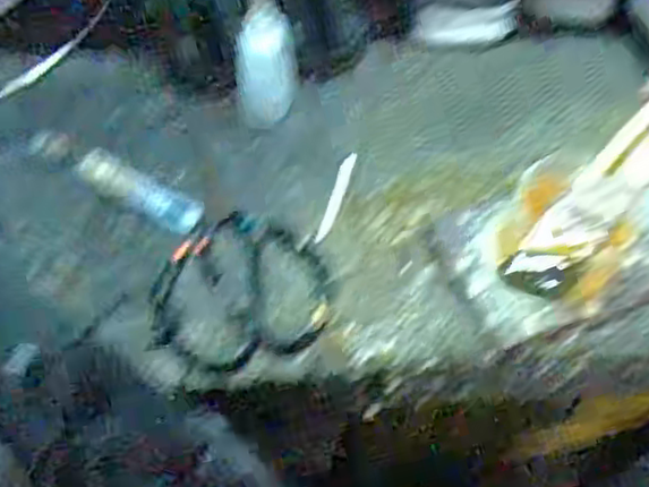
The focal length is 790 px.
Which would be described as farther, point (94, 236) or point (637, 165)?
point (94, 236)

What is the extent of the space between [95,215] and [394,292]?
192 mm

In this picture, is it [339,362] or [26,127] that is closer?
[339,362]

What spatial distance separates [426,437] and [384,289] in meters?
0.086

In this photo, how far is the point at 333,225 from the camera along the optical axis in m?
0.489

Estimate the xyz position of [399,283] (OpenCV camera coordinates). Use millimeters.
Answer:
(43, 23, 454)

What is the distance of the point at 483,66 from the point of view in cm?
56.1

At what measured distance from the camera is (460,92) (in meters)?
0.547

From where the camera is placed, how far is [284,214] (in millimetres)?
496

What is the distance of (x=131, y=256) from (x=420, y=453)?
203 millimetres

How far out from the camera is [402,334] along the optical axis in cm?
43.8

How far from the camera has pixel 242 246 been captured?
481 millimetres

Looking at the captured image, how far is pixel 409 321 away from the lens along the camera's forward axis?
44.1 cm

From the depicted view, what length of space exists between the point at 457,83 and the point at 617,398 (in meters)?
0.239

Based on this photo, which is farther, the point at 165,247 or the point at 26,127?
the point at 26,127

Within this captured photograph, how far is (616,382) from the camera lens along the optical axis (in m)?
0.451

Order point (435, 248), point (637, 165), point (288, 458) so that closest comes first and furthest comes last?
point (637, 165) → point (288, 458) → point (435, 248)

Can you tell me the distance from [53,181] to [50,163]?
18 mm

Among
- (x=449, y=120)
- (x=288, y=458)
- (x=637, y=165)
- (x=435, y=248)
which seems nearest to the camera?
(x=637, y=165)

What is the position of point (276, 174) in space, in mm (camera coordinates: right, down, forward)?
(-31, -45, 523)

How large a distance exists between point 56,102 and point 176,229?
0.148 metres

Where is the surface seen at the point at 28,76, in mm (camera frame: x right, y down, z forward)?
(-208, -118, 573)

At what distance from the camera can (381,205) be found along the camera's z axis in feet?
1.622
